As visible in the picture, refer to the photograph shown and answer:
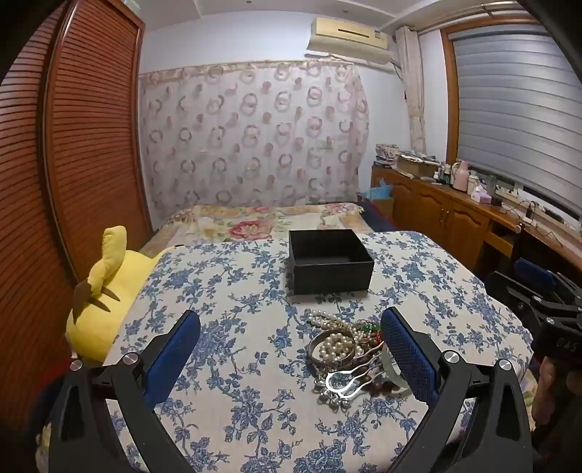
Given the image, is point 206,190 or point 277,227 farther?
point 206,190

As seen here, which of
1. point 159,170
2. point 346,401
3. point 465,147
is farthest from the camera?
point 159,170

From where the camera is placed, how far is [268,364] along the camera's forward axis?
0.782 ft

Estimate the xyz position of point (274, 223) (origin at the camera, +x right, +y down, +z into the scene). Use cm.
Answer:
(-9.9, -14.1, 133.6)

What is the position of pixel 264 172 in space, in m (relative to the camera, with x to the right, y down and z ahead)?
(-0.258, -0.742, 2.126)

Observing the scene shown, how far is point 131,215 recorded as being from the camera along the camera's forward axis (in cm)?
99.9

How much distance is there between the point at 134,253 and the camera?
0.596m

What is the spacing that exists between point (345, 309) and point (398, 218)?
1.884 meters

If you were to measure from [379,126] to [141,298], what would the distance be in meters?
2.566

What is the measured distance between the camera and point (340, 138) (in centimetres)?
205.6

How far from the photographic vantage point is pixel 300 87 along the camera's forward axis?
5.827 ft

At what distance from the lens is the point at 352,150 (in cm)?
212.0

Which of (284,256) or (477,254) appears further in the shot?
(477,254)

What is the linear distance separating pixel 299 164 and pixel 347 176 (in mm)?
530

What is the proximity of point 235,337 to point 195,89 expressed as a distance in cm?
225.2

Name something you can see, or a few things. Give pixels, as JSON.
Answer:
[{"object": "open black box", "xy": [329, 260]}, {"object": "yellow plush toy", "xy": [96, 309]}, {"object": "metal bangle", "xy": [329, 343]}, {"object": "louvred wardrobe", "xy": [91, 127]}]

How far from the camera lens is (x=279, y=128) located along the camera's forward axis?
6.387 ft

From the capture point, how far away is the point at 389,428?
0.154 m
